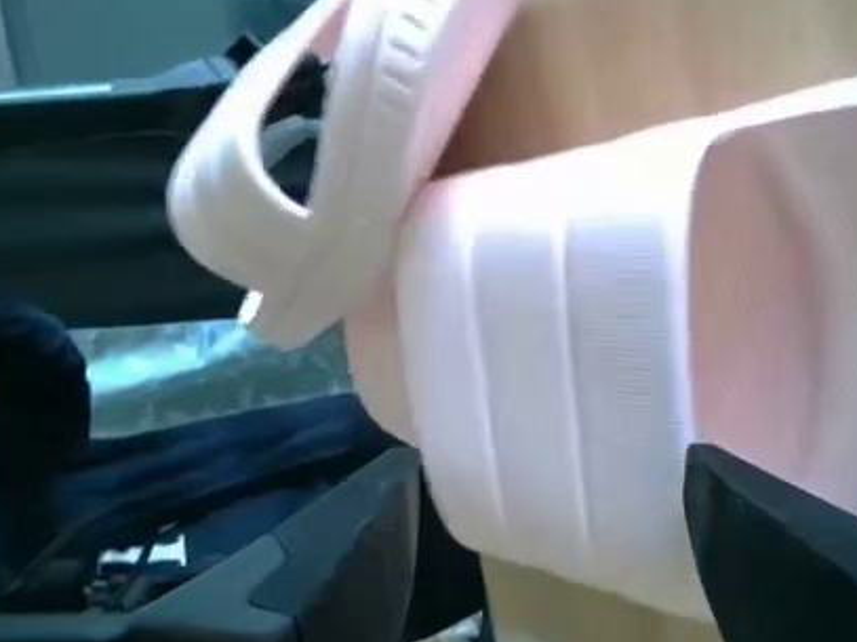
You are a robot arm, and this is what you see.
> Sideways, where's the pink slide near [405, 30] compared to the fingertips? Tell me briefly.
Probably 30 mm to the left.
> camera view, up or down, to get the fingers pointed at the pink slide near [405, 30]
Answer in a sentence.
Shift up.
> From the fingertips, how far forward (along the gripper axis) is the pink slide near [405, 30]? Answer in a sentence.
The pink slide near [405, 30] is 65 mm ahead.
